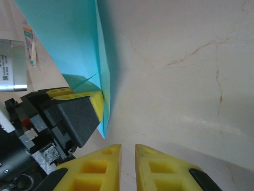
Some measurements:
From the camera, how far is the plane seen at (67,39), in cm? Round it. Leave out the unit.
15

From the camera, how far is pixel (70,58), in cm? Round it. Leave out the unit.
16

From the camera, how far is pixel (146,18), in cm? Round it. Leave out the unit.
12

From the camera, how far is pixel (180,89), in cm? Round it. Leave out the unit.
12

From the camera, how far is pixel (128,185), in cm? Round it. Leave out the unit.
23

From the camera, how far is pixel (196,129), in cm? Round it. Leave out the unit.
12

